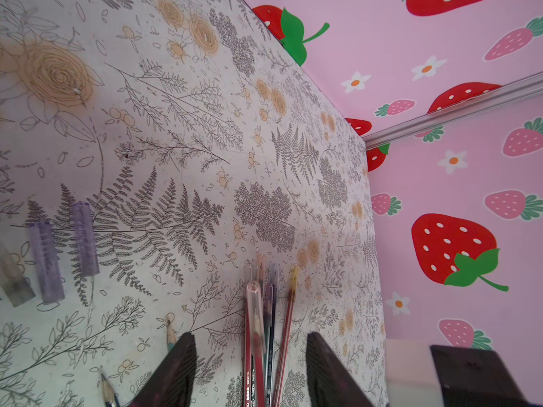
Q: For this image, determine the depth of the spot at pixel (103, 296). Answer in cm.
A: 15
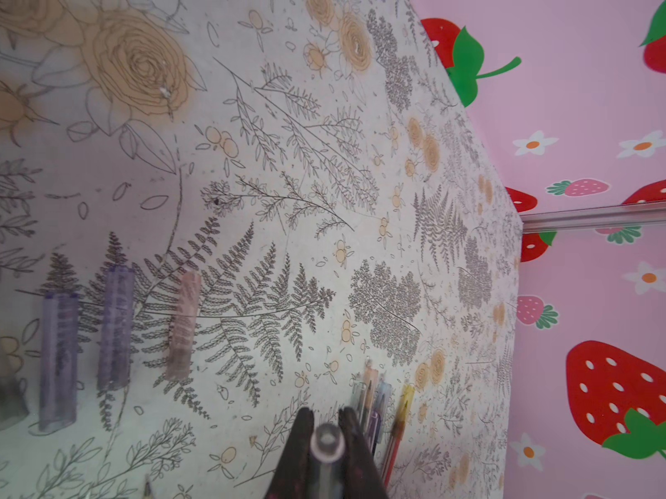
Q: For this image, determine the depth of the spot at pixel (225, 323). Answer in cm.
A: 15
